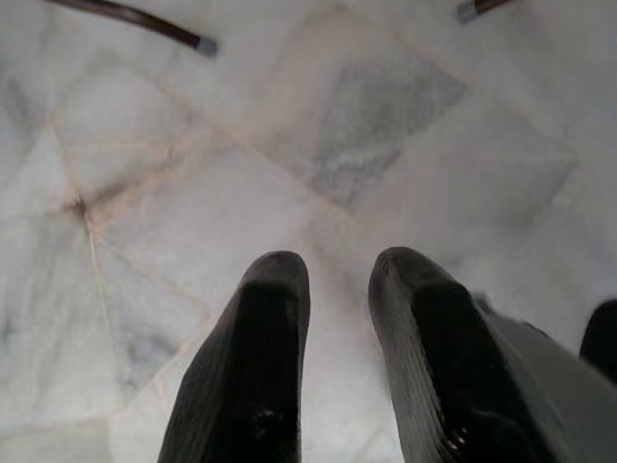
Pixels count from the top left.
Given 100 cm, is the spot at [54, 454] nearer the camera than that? Yes
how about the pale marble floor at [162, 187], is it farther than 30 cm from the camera Yes
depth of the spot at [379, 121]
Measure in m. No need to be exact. Approximately 0.68 m
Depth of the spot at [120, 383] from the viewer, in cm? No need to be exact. Approximately 69 cm
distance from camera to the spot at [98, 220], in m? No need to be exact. Approximately 0.71 m
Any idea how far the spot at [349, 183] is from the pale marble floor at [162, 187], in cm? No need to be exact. Approximately 28 cm
